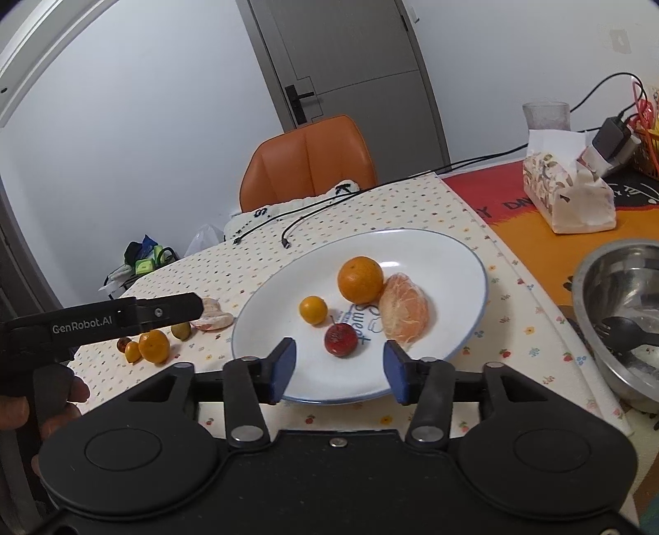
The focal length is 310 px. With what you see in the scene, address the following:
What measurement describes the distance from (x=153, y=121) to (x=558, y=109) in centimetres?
199.8

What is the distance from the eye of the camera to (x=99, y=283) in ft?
6.514

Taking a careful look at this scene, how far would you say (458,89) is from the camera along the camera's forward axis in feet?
3.872

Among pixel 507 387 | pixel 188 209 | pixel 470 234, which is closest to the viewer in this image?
pixel 507 387

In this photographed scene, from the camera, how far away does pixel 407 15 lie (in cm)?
125.3

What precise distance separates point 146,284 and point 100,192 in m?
1.763

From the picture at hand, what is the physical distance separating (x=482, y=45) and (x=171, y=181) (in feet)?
6.010

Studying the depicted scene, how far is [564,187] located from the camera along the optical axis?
246 millimetres

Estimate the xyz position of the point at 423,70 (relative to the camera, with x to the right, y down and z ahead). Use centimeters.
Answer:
(48.0, -114.5, 143.5)

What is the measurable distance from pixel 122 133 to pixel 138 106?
209 mm

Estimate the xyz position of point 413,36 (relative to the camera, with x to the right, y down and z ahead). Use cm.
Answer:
(42.0, -133.2, 132.2)

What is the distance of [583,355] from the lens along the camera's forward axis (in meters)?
0.147

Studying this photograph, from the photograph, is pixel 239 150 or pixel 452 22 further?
pixel 239 150

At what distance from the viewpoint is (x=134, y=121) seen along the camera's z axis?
1.454 m

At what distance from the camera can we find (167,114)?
1.472 metres

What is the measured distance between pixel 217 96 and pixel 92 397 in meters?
1.708

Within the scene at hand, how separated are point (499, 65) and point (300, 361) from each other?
1.127 metres

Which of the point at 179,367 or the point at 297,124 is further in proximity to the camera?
the point at 297,124

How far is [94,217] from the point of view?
1723 mm

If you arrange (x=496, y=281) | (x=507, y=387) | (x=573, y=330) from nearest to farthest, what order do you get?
(x=507, y=387) → (x=573, y=330) → (x=496, y=281)

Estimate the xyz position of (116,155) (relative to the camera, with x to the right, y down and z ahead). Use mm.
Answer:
(-1475, -773, 1538)

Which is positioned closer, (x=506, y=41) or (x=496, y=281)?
(x=496, y=281)

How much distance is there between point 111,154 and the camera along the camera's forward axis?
1.530 m
